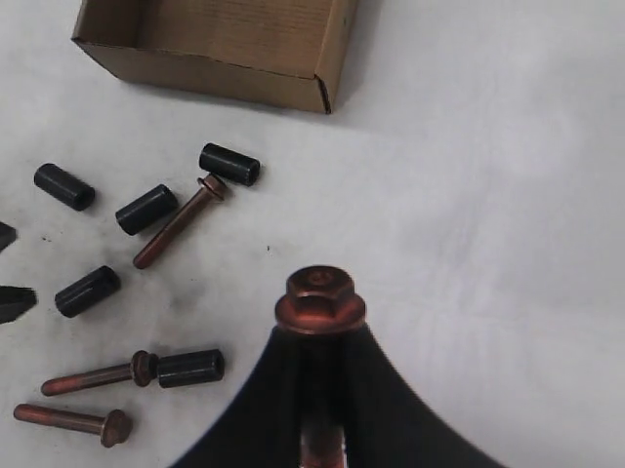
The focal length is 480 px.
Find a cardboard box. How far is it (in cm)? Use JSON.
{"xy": [195, 62], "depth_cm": 26.3}
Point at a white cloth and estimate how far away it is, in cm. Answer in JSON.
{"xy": [488, 195], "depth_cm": 27.8}
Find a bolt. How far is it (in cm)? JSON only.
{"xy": [320, 296], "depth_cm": 9.9}
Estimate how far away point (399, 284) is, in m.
0.28
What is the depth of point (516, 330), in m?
0.27
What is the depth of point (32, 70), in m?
0.32
